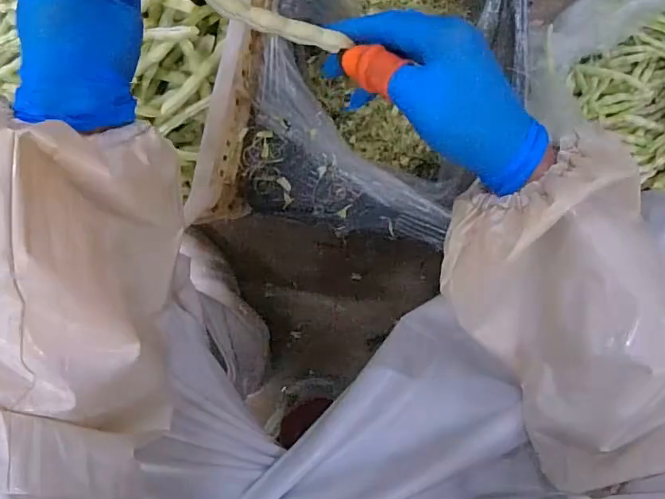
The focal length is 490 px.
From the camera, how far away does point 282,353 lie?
2.405 ft

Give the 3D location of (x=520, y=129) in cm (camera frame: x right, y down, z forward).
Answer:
(10.3, -6.3, 24.6)

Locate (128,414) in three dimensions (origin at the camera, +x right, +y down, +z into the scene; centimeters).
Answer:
(-11.8, 10.0, 26.0)

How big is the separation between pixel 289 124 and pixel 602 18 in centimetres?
51.7

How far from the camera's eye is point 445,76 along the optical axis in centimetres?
24.4

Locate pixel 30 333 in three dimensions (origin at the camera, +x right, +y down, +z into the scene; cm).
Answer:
(-15.7, 4.7, 21.8)

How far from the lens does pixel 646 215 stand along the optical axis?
0.309m

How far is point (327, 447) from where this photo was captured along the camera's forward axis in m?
0.378

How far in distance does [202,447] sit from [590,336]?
30.0 centimetres

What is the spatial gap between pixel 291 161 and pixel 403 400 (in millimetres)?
259

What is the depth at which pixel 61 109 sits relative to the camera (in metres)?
0.193

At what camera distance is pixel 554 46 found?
2.035ft

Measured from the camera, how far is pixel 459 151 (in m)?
0.253

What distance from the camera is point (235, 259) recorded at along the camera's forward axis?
70.6 centimetres

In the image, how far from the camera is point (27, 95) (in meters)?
0.190
